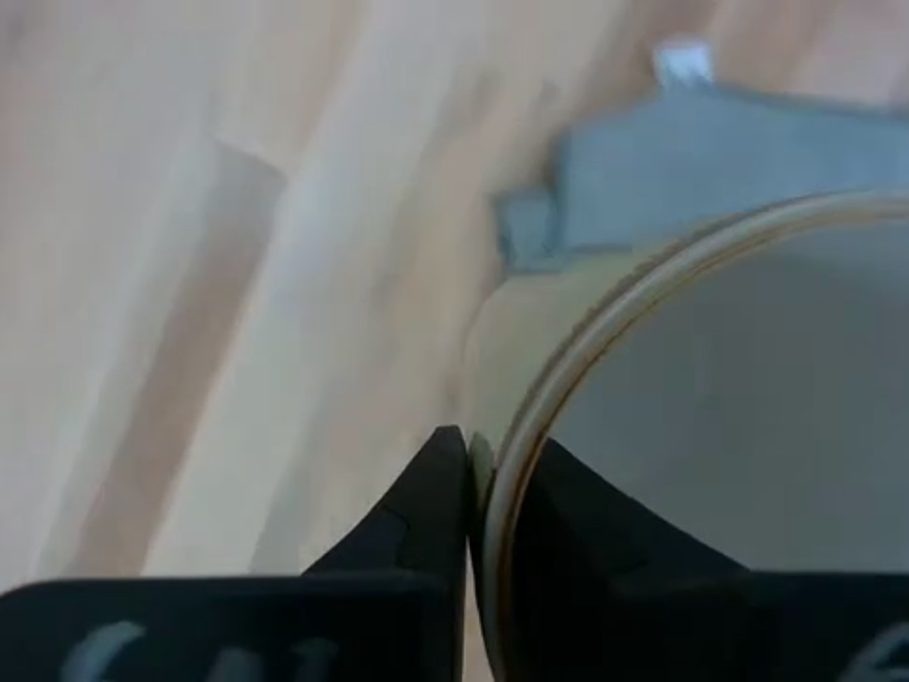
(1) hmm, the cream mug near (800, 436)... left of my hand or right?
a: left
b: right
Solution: b
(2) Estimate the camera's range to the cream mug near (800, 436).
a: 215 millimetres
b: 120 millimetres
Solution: b
